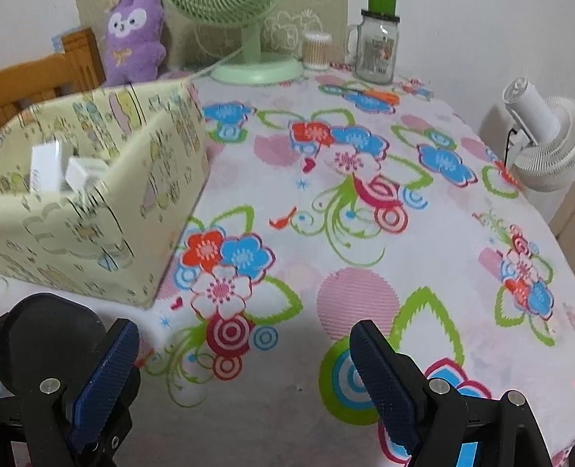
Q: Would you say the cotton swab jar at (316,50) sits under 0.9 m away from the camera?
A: Yes
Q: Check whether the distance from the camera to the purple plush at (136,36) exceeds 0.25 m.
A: Yes
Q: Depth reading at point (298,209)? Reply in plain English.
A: Approximately 0.252 m.
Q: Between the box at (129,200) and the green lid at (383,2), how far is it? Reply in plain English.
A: That's roughly 0.526 m.
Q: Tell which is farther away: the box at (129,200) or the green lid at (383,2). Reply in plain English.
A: The green lid is more distant.
